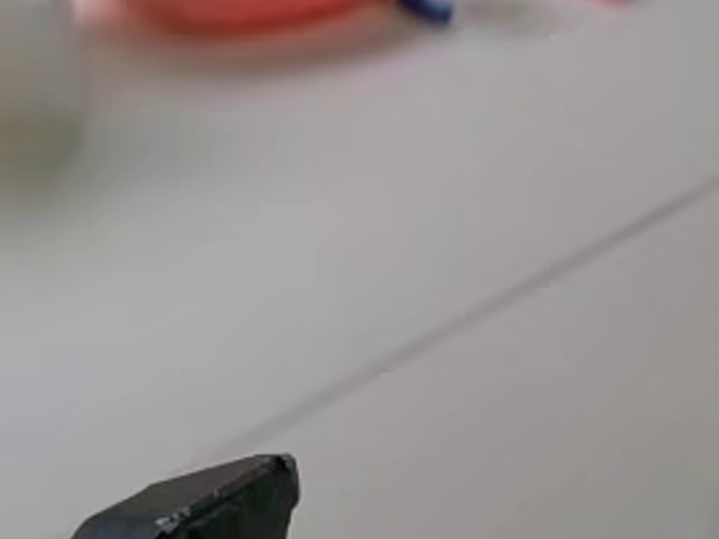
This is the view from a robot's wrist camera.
Is the surface at [448, 334] less than 51 cm from the camera? Answer yes or no.
Answer:
yes
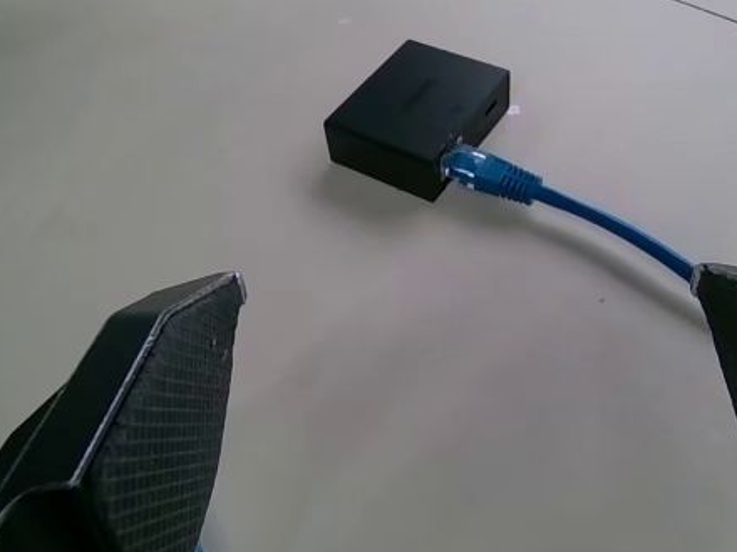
Is the surface at [471, 191] less than 30 cm from the camera? Answer yes or no.
Answer:
yes
